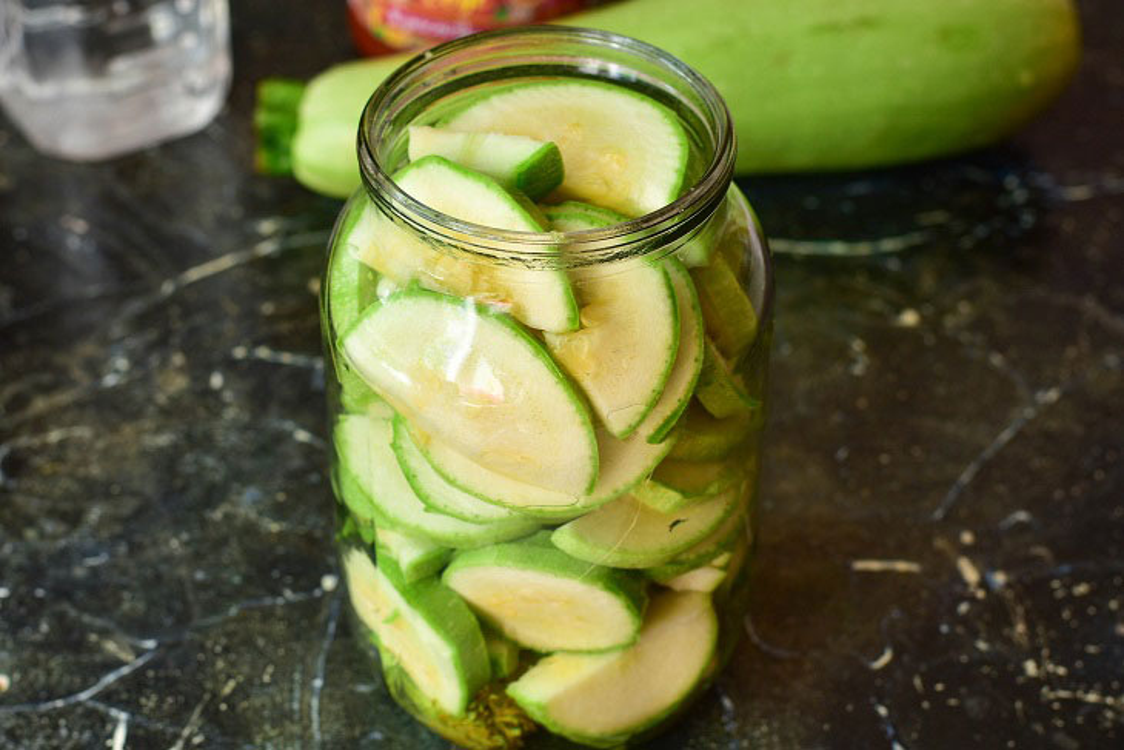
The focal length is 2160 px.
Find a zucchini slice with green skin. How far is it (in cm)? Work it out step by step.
Pixel: (478, 388)
Edge pixels: (367, 311), (595, 468)
Size in pixels = sqrt((595 - 367)^2 + (468 - 311)^2) = 277 px
Actual size: about 6.4 cm
Depth = focal length * actual size / size in pixels = 2160 * 6.4 / 277 = 49.9 cm
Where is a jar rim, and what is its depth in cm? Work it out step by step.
Pixel: (547, 242)
Edge pixels: (359, 153), (732, 177)
Size in pixels = sqrt((732 - 359)^2 + (177 - 153)^2) = 374 px
Actual size: about 8.6 cm
Depth = focal length * actual size / size in pixels = 2160 * 8.6 / 374 = 49.7 cm
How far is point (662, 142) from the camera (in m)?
0.522
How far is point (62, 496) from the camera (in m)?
0.667
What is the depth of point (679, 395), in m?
0.504
